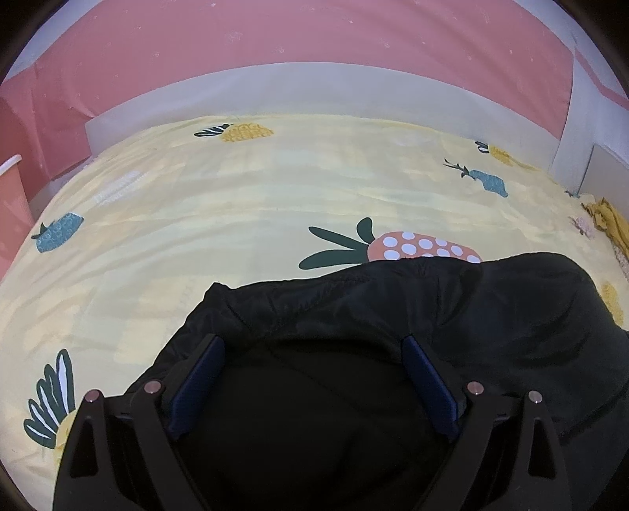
Input: Okay, how far behind the point at (291,348) does the point at (478,231) sit in millimeters? Answer in a sentence.
Output: From the viewpoint, the point at (478,231) is farther than the point at (291,348) by approximately 158 mm.
Input: Okay, how far behind the point at (191,399) does the point at (369,377) sit in millimeters? Answer in a sentence.
Output: From the viewpoint, the point at (369,377) is farther than the point at (191,399) by approximately 33 mm.
Input: Okay, how far behind the point at (493,196) does the point at (333,93) sit in millimeters? Answer in a sentence.
Output: From the viewpoint, the point at (333,93) is farther than the point at (493,196) by approximately 130 mm.
Input: camera to the point at (378,214) distance pls
Give it in millimeters. Answer in a sentence.
Output: The estimated depth of the point at (378,214) from the camera is 277 mm.
